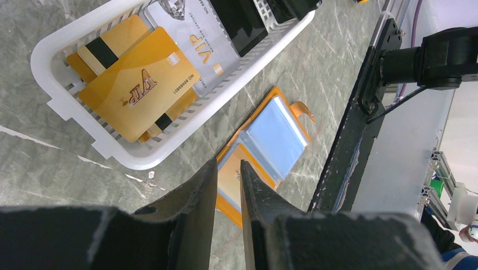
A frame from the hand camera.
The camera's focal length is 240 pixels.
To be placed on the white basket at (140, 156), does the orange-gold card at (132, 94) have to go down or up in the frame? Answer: down
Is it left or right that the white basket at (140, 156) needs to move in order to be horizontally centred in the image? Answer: right
